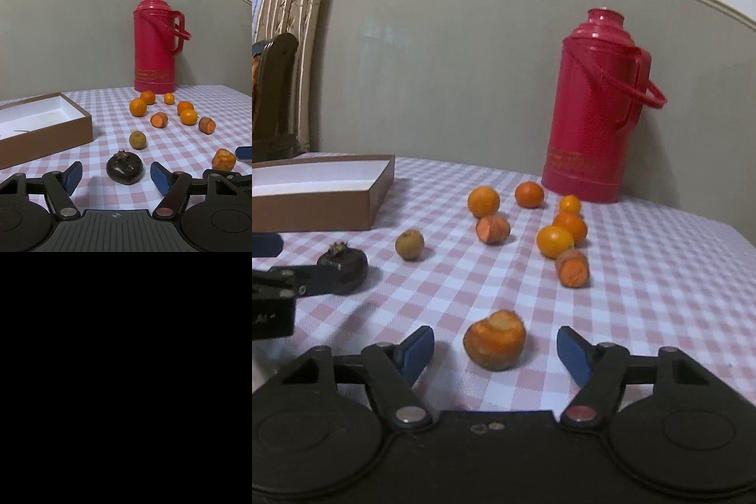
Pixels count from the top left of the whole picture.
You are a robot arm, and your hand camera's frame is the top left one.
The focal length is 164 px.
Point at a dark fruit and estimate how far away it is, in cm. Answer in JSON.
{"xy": [125, 167], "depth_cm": 17.4}
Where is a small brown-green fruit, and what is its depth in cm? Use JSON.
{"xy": [137, 139], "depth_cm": 23.7}
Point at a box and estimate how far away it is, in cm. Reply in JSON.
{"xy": [81, 127], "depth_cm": 25.1}
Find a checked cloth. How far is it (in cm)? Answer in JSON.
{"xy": [215, 105], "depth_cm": 41.9}
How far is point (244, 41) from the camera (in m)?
0.620
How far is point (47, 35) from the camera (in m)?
0.531
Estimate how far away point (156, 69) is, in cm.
49.8
